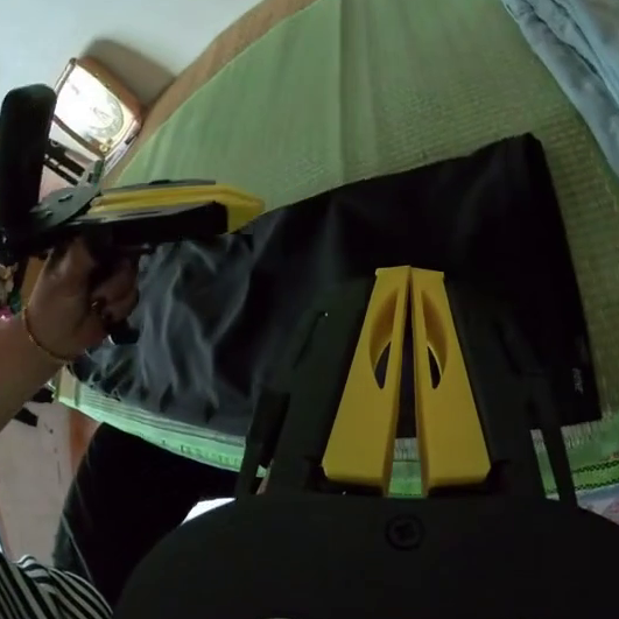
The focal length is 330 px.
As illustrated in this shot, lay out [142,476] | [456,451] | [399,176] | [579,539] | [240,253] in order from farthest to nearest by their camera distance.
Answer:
1. [142,476]
2. [240,253]
3. [399,176]
4. [456,451]
5. [579,539]

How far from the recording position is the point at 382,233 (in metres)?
0.280

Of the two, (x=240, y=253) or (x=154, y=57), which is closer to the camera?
(x=240, y=253)

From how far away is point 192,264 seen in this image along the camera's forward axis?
0.469 m

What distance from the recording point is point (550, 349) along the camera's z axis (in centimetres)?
17.7

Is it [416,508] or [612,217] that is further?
[612,217]

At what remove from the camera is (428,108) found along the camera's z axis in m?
0.299

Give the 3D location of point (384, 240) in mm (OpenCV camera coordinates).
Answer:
(64, -60, 278)

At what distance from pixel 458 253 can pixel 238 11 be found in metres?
1.120

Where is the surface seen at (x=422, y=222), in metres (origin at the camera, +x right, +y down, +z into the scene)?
(0.093, -0.074, 0.258)

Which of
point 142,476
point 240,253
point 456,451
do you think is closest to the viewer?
point 456,451

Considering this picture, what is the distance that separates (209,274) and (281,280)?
141 mm

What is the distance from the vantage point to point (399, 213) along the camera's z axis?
10.83 inches

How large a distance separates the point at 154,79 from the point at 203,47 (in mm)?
260

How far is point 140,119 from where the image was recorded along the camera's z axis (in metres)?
1.137

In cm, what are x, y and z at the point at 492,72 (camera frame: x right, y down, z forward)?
(18.1, -25.5, 25.4)

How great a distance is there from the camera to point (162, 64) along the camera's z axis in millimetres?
983

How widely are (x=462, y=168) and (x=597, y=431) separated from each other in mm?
237

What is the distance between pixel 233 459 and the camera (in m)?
0.376

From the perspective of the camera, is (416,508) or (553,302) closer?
(416,508)

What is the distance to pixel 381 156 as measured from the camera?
326 millimetres

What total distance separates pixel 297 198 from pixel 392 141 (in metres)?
0.136
